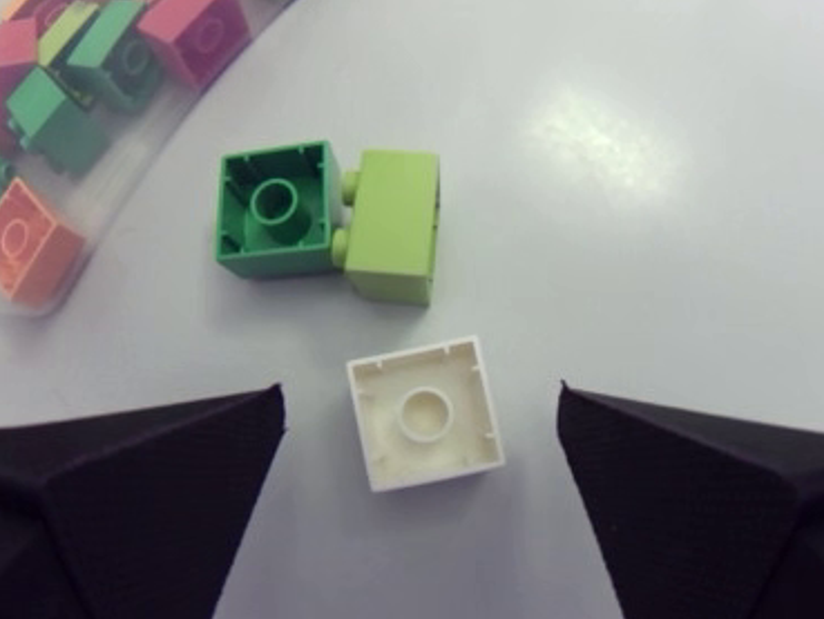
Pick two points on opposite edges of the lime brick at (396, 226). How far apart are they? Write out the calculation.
True size: about 2.1 cm
Edge pixels: (347, 223), (436, 229)
Size in the image = sqrt((436 - 347)^2 + (229 - 223)^2) = 89 px
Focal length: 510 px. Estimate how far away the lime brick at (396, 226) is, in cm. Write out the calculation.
Distance from the camera = focal length * true size / size in the image = 510 * 2.1 / 89 = 12.0 cm
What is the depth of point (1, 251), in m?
0.107
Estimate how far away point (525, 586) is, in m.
0.119
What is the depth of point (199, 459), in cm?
7.2
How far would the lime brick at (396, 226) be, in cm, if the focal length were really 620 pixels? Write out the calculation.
Distance from the camera = focal length * true size / size in the image = 620 * 2.1 / 89 = 14.6 cm
